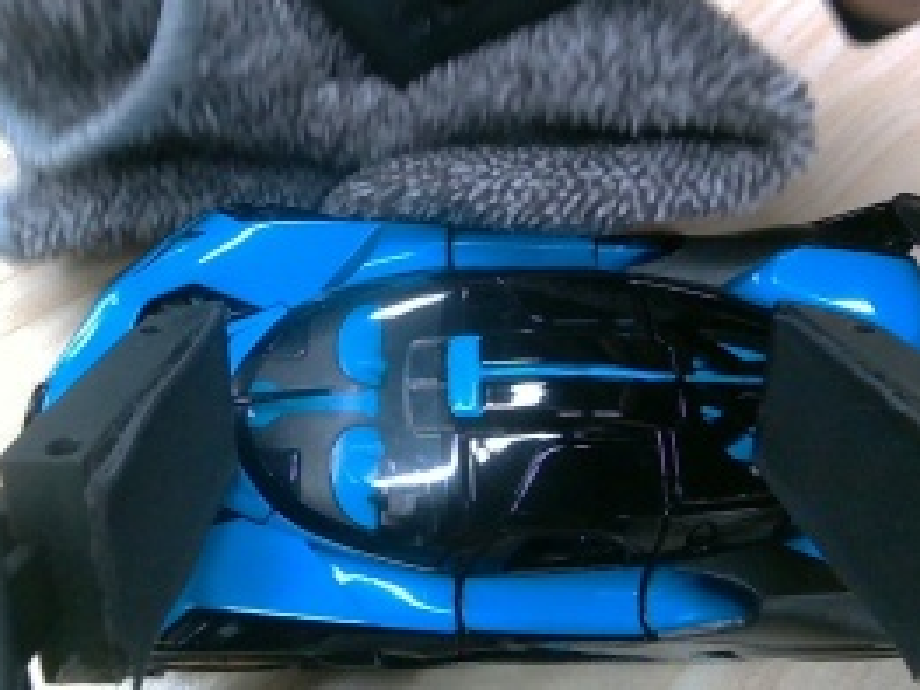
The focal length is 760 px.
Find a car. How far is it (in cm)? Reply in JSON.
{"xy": [498, 502], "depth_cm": 8.7}
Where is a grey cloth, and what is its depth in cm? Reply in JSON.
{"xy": [180, 96], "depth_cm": 11.8}
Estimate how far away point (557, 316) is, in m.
0.10
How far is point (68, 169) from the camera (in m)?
0.12
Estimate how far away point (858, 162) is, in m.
0.17
